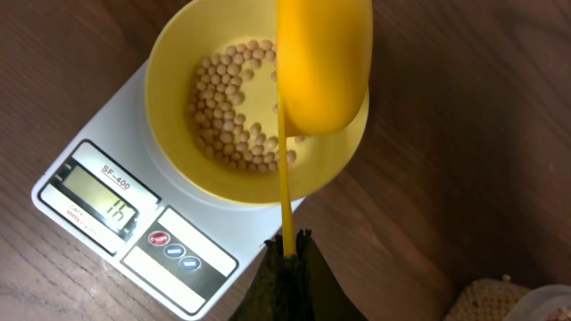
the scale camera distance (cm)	20.7
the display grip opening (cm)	1.7
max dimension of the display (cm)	5.1
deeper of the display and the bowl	display
